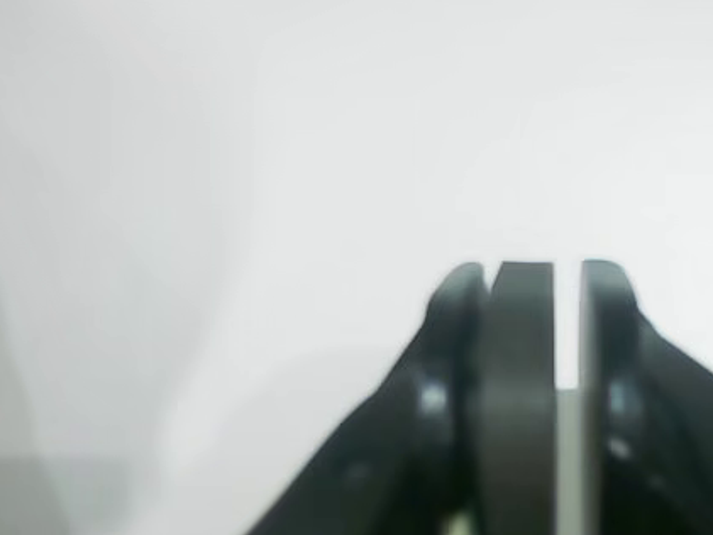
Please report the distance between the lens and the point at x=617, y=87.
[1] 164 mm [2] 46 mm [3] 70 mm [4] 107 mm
[1] 164 mm
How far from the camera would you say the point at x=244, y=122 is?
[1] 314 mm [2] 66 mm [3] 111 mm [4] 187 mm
[4] 187 mm
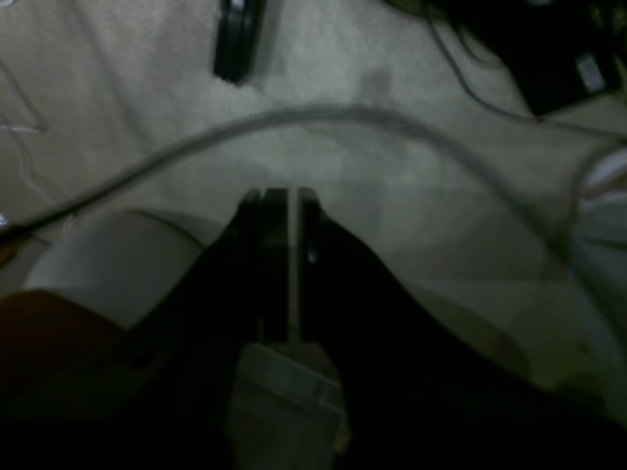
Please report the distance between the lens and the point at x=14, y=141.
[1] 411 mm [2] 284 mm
[2] 284 mm
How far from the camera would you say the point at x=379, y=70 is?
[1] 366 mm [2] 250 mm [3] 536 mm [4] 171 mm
[4] 171 mm
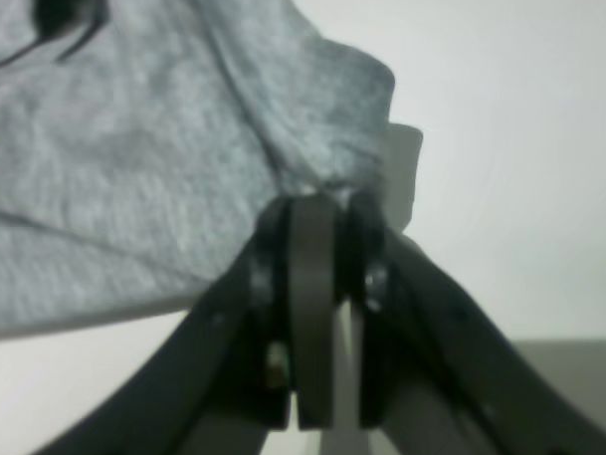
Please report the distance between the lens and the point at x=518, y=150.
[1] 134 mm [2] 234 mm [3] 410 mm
[1] 134 mm
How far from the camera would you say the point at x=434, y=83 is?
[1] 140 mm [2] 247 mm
[1] 140 mm
